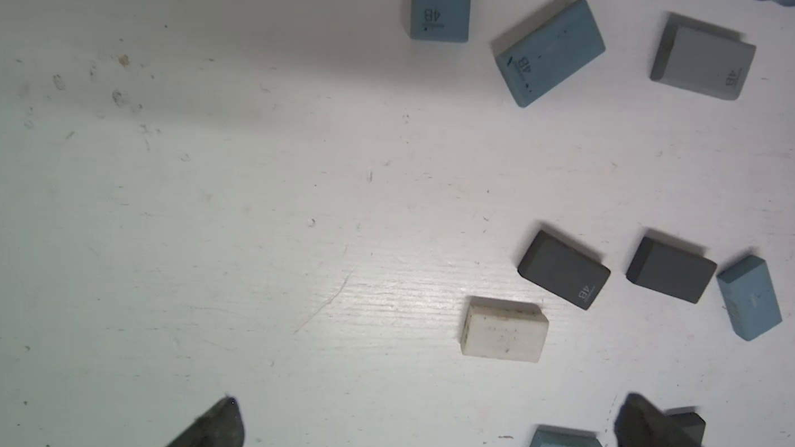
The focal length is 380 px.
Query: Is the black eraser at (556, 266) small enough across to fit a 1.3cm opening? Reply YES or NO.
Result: NO
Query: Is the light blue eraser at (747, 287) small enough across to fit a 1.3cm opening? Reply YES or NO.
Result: NO
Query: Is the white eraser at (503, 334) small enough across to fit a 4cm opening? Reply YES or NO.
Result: YES
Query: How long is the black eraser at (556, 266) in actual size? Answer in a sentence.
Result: The longest visible dimension of the black eraser at (556, 266) is 4.5cm.
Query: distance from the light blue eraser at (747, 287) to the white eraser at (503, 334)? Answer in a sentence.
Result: As the crow flies, the light blue eraser at (747, 287) to the white eraser at (503, 334) is 14.6cm.
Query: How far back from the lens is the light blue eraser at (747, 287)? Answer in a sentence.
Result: The light blue eraser at (747, 287) sits 21.8cm from the camera.
